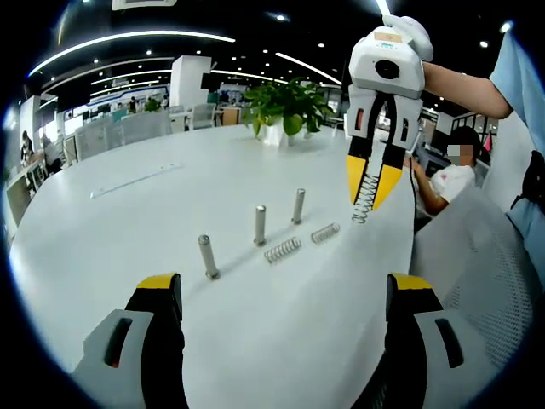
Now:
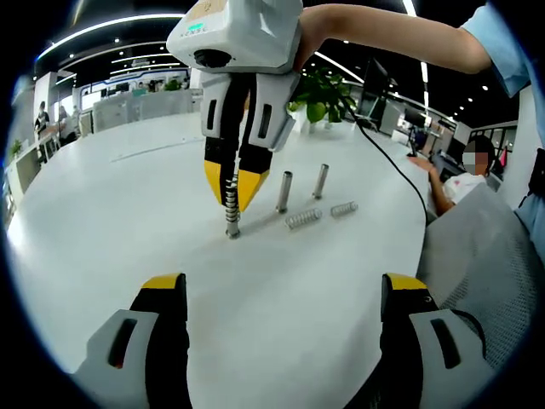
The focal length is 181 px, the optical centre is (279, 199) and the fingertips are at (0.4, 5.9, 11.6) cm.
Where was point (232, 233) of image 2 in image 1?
[211, 274]
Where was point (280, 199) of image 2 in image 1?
[257, 232]
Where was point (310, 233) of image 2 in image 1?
[292, 263]
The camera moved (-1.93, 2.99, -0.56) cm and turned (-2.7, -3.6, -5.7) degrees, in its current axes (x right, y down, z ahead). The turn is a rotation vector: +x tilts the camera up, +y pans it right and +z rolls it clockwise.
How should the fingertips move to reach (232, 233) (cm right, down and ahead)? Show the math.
Same point in image 1: (211, 274)
Lens distortion: too large to triangulate
Depth by eye ≈ 19.1 cm
Right of the camera ≈ -5.2 cm
Down from the camera ≈ 3.7 cm
Offset = (right, down, depth) − fingertips = (-5.2, 3.7, 19.1) − (0.4, 5.9, 11.6) = (-5.6, -2.2, 7.5) cm
Is that point where the fingertips would close? no
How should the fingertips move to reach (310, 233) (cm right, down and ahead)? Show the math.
Same point in image 1: (292, 263)
Lens distortion: too large to triangulate
Depth by eye ≈ 22.4 cm
Right of the camera ≈ 3.9 cm
Down from the camera ≈ 4.4 cm
Offset = (right, down, depth) − fingertips = (3.9, 4.4, 22.4) − (0.4, 5.9, 11.6) = (3.5, -1.5, 10.8) cm
Is that point where the fingertips would close? no
